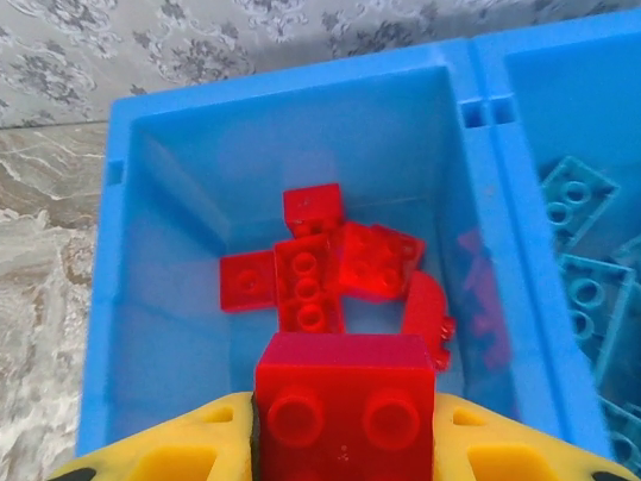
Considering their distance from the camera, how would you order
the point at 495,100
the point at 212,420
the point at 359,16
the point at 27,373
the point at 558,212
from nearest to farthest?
the point at 212,420 → the point at 495,100 → the point at 558,212 → the point at 359,16 → the point at 27,373

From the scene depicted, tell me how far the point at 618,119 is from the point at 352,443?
0.705 ft

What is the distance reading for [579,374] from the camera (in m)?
0.133

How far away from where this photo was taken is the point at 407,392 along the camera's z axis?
0.079 meters

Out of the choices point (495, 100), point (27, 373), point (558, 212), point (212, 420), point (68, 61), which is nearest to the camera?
point (212, 420)

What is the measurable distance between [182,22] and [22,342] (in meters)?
0.220

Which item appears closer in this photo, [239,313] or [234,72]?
[239,313]

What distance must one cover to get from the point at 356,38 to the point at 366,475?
0.255 metres

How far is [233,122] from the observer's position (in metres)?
0.205

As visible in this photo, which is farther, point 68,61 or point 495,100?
point 68,61

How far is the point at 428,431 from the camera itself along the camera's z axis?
78 millimetres

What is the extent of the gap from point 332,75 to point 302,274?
10.4cm

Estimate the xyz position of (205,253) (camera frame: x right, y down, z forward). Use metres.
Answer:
(-0.063, 0.007, 0.256)

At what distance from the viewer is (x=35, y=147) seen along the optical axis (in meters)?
0.354

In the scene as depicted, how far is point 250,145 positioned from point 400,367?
0.537 feet

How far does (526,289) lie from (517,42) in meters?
0.099

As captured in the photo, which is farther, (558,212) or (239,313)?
(239,313)

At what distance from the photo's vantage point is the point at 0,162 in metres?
0.354

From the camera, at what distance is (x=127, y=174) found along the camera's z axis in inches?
7.51

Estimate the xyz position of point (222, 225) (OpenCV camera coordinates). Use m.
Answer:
(-0.058, -0.009, 0.283)

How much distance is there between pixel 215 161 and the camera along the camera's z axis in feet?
0.758

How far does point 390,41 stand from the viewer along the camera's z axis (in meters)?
0.278

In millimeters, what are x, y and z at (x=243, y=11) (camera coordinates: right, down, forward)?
(-43, -128, 264)
